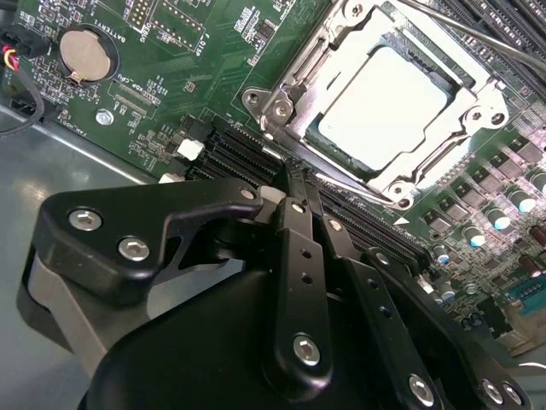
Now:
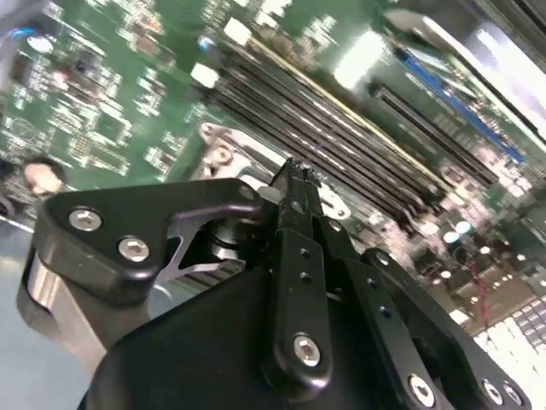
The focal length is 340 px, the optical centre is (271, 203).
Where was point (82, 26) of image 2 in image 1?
out of view
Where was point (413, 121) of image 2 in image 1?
out of view
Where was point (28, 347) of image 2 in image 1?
hidden
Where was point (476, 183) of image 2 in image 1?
out of view
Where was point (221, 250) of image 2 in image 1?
moved
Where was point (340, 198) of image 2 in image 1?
[503, 95]
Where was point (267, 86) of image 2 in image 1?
out of view
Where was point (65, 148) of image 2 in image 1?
[119, 8]
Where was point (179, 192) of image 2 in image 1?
on the gripper
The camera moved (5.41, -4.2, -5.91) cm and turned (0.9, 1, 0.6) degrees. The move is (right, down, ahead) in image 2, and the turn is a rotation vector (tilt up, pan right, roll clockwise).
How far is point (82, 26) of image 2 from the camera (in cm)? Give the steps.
Same point in image 1: out of view, so can't triangulate
Depth ≈ 15.6 cm
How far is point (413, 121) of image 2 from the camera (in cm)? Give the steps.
Same point in image 1: out of view, so can't triangulate
Depth ≈ 17.0 cm
